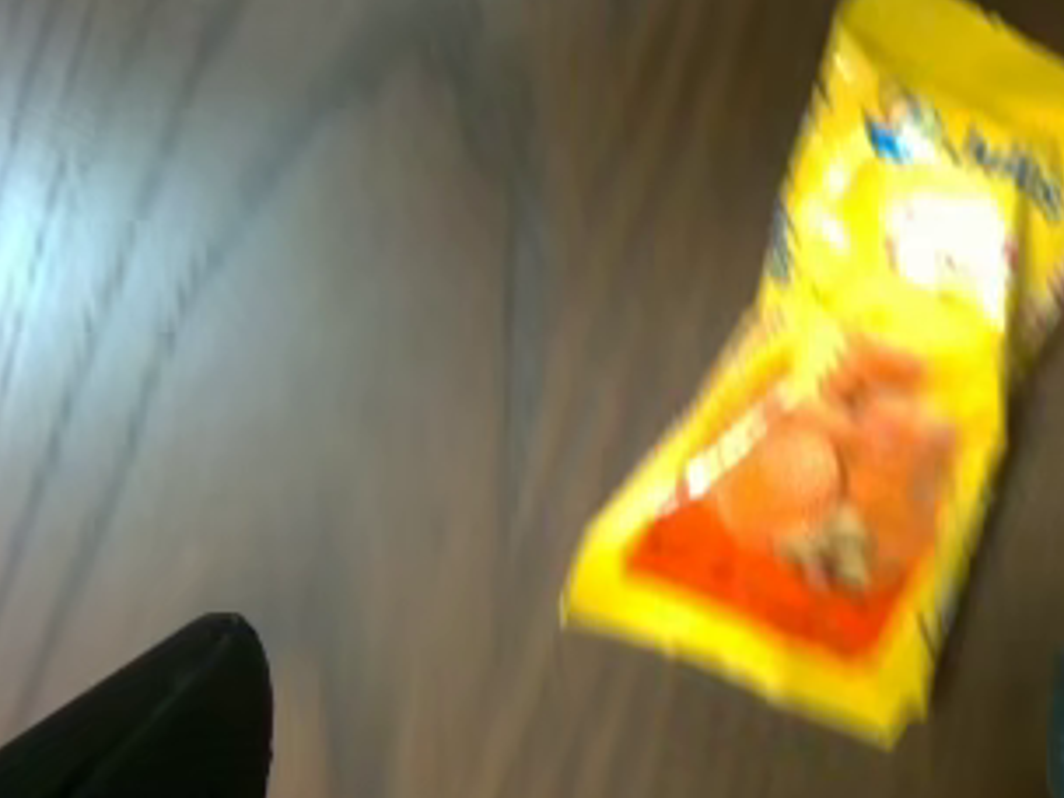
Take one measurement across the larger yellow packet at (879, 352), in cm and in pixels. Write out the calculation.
Real span ≈ 12.3 cm
Endpoints: (729, 678), (1024, 39)
Span in pixels = √((1024 − 729)² + (678 − 39)²) = 704 px
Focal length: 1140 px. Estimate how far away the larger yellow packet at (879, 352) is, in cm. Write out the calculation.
Distance from the camera = focal length × real span ÷ span in pixels = 1140 × 12.3 ÷ 704 = 19.9 cm
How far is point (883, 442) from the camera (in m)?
0.19
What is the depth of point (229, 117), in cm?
21.7
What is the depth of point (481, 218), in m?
0.22
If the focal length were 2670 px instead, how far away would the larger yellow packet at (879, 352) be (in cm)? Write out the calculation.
Distance from the camera = focal length × real span ÷ span in pixels = 2670 × 12.3 ÷ 704 = 46.6 cm
